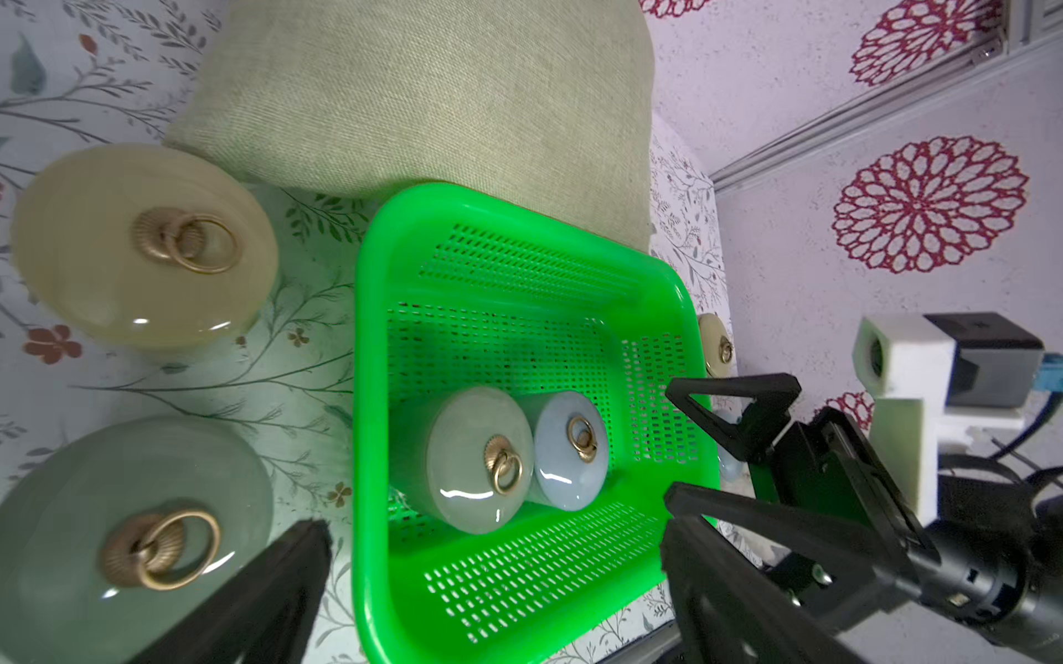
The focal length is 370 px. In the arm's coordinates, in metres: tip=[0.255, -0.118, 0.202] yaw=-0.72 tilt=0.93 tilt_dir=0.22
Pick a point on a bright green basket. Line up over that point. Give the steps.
Bright green basket: at (496, 298)
Spot straight below the gripper: (372, 488)
Offset right in the picture ≈ 0.136 m
Offset up in the picture ≈ 0.136 m
Picture right, in the arm's axes = (cos(yaw), sin(yaw)) = (cos(-0.72), sin(-0.72)) = (0.752, -0.659)
Picture up, in the arm's axes = (-sin(yaw), cos(yaw)) = (0.659, 0.752)
Move = offset right * picture right + offset up * picture up = 0.136 * (0.752, -0.659) + 0.136 * (0.659, 0.752) = (0.192, 0.013) m
Target = tip + move = (0.255, -0.118) + (0.192, 0.013) = (0.447, -0.105) m
Distance to move = sqrt(0.192^2 + 0.013^2) = 0.192 m
Lined up to begin with (within 0.02 m)? 0.192 >= 0.02, so no
